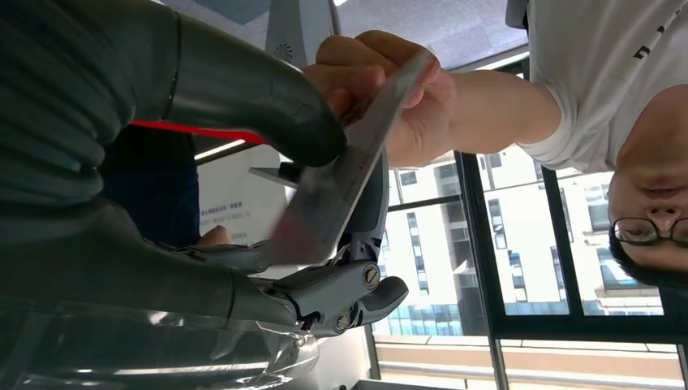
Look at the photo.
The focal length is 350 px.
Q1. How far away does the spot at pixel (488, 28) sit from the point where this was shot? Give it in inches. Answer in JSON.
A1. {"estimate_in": 89.5}

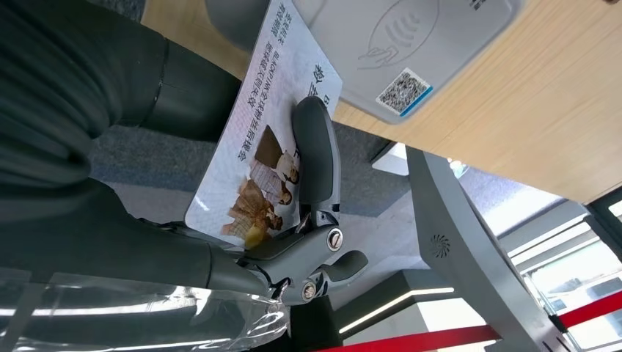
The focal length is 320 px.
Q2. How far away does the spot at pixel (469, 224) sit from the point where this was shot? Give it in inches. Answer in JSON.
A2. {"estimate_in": 46.3}

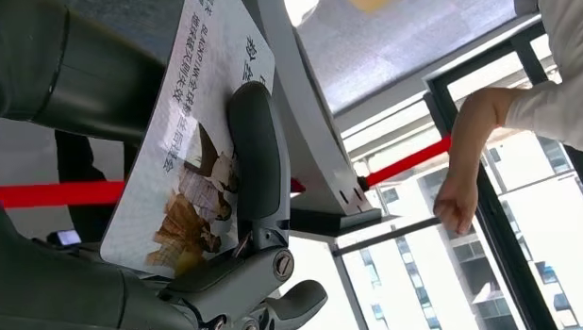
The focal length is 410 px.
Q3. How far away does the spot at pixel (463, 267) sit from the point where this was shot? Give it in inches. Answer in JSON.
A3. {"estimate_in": 129.6}

